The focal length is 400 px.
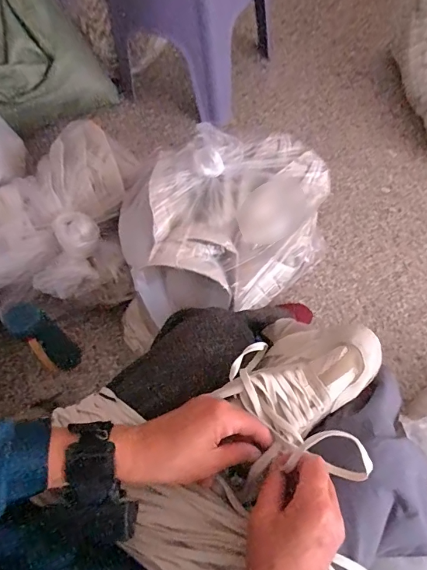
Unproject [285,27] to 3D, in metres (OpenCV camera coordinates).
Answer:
(0.237, -0.808, 1.385)

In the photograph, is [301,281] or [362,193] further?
[362,193]

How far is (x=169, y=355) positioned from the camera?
1.497 feet

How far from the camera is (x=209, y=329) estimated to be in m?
0.452

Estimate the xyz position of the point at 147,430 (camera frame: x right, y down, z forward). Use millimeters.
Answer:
(-55, 124, 332)

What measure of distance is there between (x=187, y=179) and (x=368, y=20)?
1.024 meters

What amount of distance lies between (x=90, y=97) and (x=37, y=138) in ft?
0.712

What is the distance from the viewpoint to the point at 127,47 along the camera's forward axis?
123.7 cm

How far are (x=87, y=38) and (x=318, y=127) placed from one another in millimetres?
662

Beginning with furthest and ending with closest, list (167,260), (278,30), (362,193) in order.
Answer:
1. (278,30)
2. (362,193)
3. (167,260)

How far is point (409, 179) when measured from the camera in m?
1.078

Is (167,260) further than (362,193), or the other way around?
(362,193)

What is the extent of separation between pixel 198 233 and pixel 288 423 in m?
0.437

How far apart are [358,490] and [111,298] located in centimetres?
64.7

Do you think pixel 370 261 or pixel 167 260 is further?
pixel 370 261

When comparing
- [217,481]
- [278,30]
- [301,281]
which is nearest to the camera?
[217,481]

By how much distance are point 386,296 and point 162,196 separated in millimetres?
563

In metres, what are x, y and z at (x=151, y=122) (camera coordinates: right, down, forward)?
(-0.171, -0.449, 1.225)

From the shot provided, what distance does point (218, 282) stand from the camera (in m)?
0.723

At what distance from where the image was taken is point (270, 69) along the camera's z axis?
129.4 cm

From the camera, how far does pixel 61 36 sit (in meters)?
1.132

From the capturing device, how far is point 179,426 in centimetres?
33.4

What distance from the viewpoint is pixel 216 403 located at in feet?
1.130
